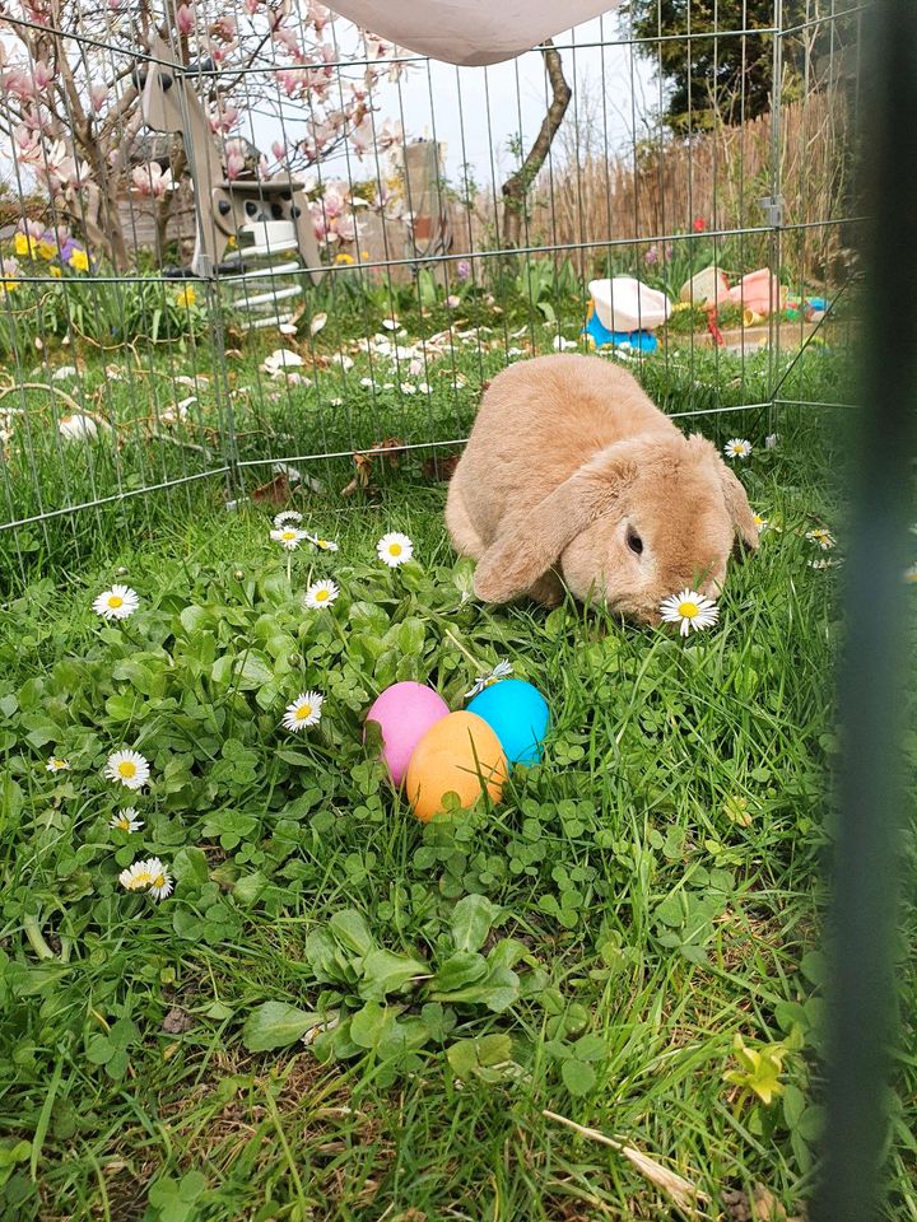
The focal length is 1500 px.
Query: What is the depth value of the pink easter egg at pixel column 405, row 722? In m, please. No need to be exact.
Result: 0.78 m
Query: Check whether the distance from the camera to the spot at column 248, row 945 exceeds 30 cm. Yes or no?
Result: yes
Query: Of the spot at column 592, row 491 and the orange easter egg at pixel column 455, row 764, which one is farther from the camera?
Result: the spot at column 592, row 491
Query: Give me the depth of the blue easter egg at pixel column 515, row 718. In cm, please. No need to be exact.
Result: 78 cm
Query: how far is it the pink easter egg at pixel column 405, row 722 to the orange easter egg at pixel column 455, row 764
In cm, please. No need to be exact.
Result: 5 cm
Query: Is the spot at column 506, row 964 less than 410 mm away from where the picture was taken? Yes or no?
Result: no
